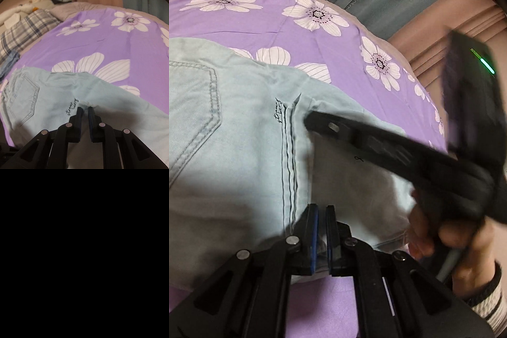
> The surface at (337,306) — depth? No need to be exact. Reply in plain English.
Depth: 9 cm.
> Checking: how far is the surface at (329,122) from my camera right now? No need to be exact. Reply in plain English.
About 12 cm from the camera.
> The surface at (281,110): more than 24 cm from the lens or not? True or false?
False.
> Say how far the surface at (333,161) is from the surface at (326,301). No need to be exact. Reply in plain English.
It comes to 12 cm.
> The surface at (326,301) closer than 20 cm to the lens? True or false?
True.
